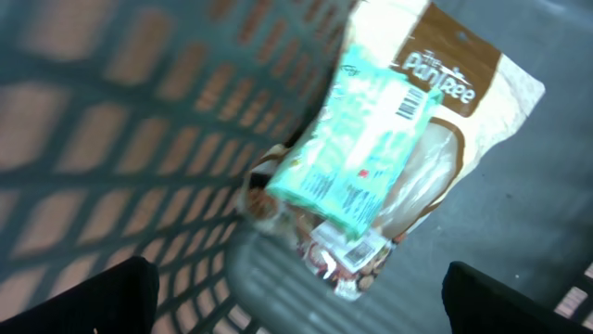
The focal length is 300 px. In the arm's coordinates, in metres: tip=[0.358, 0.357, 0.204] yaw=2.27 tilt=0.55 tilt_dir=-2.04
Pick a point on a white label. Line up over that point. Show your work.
White label: pixel (355, 251)
Going straight down, the gripper lands at: (334, 225)
Offset right in the image ~ 0.012 m
Offset up in the image ~ -0.026 m
Image right, in the arm's axes = (cos(yaw), sin(yaw)) = (cos(2.27), sin(2.27)) = (-0.644, 0.765)
Image up, in the arm's axes = (-sin(yaw), cos(yaw)) = (-0.765, -0.644)
Move = offset right * image right + offset up * image up = 0.012 * (-0.644, 0.765) + (-0.026) * (-0.765, -0.644) = (0.012, 0.026) m
Target = tip + move = (0.358, 0.357) + (0.012, 0.026) = (0.370, 0.383) m
Length of the move = sqrt(0.012**2 + 0.026**2) = 0.029 m
Lined up already (within 0.02 m)? 0.029 >= 0.02, so no
